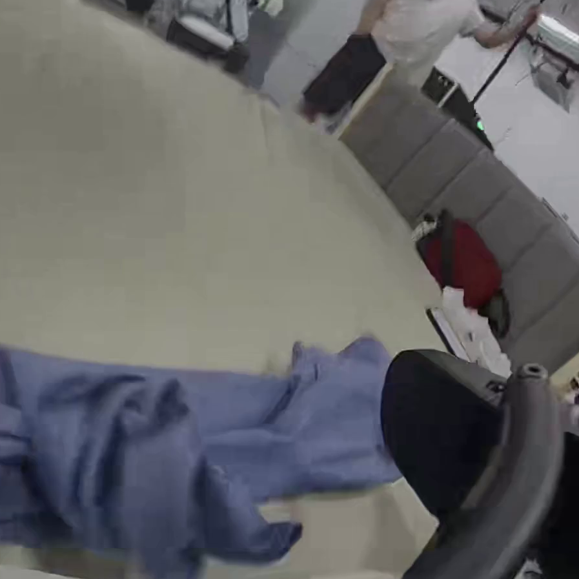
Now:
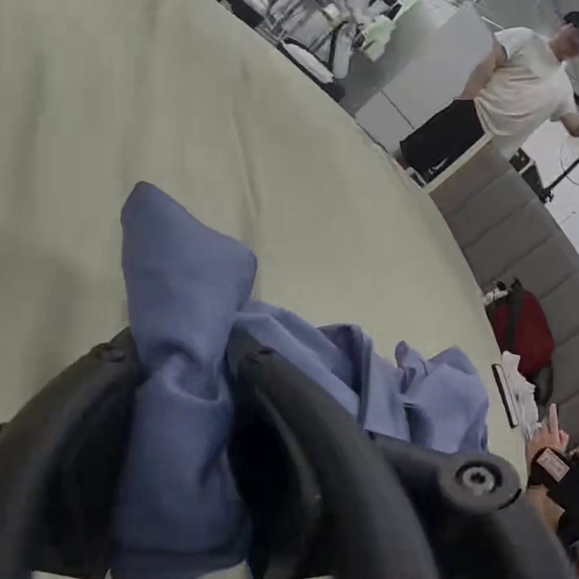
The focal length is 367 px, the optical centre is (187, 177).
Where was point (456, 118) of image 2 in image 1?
[355, 54]
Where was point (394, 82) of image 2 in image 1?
[298, 31]
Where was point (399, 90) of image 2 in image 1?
[304, 38]
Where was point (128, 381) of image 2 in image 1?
on the gripper
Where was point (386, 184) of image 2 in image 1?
[263, 139]
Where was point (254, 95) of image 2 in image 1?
[54, 81]
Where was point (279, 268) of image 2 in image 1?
[1, 277]
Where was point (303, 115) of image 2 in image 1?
[134, 88]
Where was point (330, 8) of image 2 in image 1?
out of view
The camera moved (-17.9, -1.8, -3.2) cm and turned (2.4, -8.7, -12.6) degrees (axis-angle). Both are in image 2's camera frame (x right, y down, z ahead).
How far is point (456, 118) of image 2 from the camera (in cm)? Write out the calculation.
Match in image 1: (355, 54)
Lens distortion: too large to triangulate
Depth ~ 140.0 cm
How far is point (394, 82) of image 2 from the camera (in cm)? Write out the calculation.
Match in image 1: (298, 31)
Lens distortion: too large to triangulate
Depth ~ 286.8 cm
